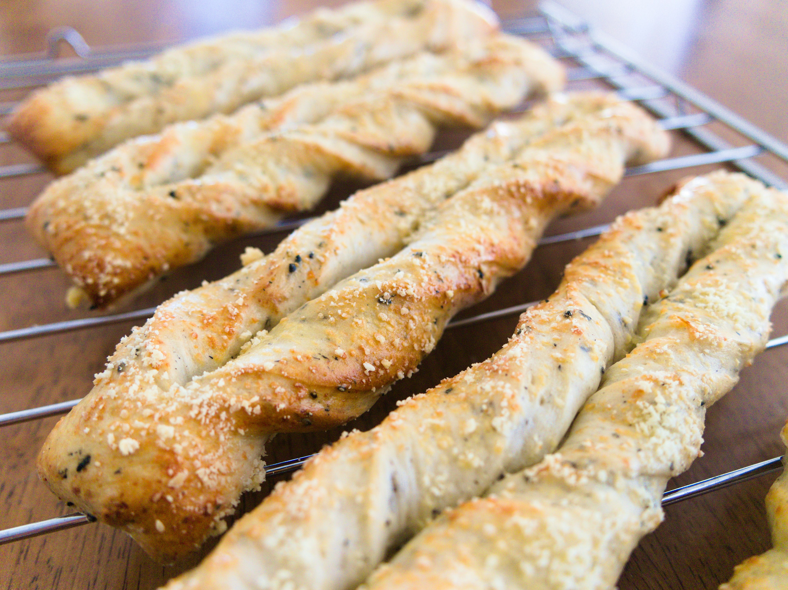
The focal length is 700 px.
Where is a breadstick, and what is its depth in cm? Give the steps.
Pixel: (327, 343)
Endpoints: (86, 509), (653, 126)
Size in pixels = √((653 − 86)² + (509 − 126)²) = 684 px
Real size ≈ 15.5 cm
Depth = focal length × real size ÷ size in pixels = 700 × 15.5 ÷ 684 = 15.9 cm
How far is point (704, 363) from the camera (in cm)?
15.7
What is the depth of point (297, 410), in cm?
15.4
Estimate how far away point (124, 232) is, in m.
0.192
